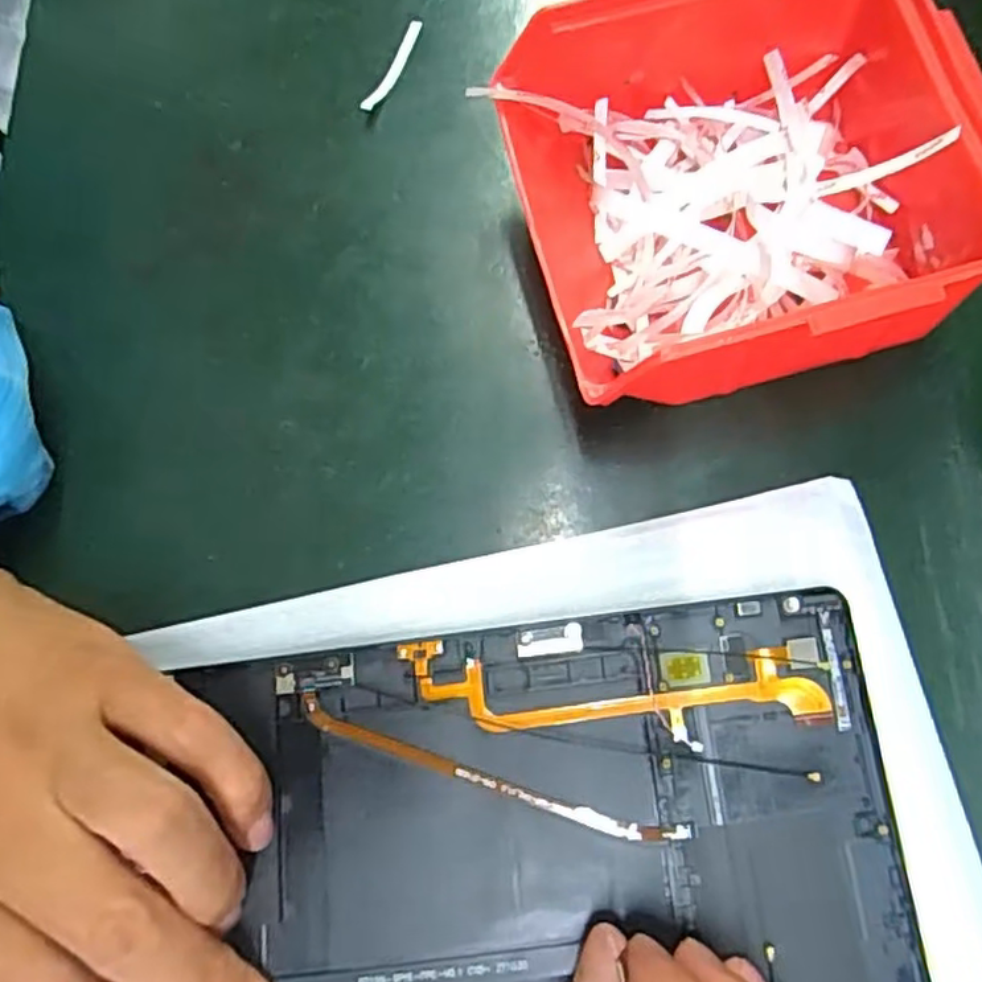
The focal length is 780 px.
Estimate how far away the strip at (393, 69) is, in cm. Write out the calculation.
Edges: (422, 21), (366, 114)
Real size ≈ 4.2 cm
Apparent size = sqrt((422 - 366)^2 + (114 - 21)^2) = 109 px
Depth = focal length * real size / apparent size = 780 * 4.2 / 109 = 30.1 cm
